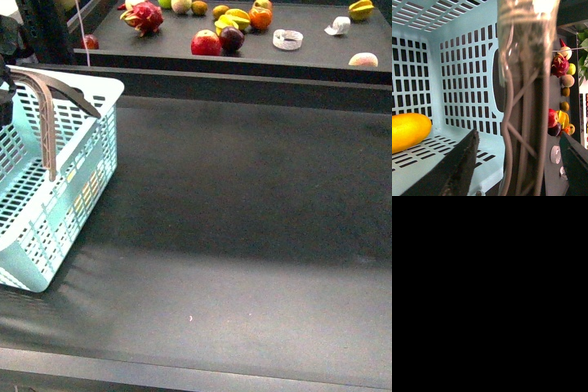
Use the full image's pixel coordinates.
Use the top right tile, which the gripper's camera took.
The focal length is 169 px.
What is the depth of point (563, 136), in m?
0.092
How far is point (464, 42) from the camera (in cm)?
31.3
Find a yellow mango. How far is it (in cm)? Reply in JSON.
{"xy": [394, 135], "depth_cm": 24.3}
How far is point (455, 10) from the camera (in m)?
0.270
